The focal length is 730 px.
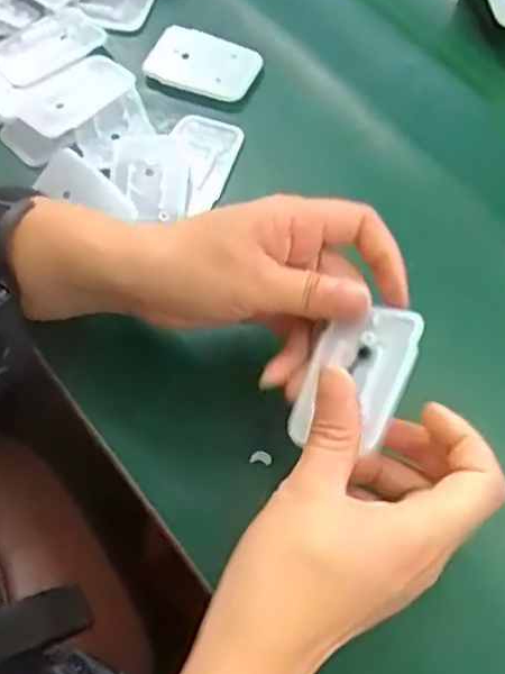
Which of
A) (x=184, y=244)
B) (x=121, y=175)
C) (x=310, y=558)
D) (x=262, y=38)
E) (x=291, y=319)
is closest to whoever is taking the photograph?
(x=310, y=558)

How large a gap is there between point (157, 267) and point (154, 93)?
18.3 cm

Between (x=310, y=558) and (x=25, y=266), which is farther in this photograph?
(x=25, y=266)

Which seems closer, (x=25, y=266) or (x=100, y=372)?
(x=25, y=266)

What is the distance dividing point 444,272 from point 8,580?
28.8 cm

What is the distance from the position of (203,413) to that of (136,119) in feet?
0.63

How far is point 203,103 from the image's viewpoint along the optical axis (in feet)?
1.47

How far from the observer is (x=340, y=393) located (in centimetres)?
27.7

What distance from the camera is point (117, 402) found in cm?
37.5

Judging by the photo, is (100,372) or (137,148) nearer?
(100,372)

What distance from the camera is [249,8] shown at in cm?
48.4

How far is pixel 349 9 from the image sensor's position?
48.3 cm

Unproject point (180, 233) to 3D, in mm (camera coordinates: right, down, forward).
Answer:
(-31, -44, 317)

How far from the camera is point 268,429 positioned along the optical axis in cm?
35.4

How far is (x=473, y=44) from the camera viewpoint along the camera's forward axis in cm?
46.7

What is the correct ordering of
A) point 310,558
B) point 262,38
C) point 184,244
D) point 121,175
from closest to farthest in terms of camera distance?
point 310,558
point 184,244
point 121,175
point 262,38

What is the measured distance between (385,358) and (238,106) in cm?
21.0

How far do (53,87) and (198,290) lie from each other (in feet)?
0.66

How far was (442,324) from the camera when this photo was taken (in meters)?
0.44

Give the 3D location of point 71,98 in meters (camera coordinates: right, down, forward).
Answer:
(-0.105, -0.138, 0.437)

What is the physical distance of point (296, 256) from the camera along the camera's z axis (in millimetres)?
327

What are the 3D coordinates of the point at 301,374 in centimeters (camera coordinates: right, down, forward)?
(2.2, 1.7, 32.7)

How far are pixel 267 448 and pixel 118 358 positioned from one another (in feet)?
0.31
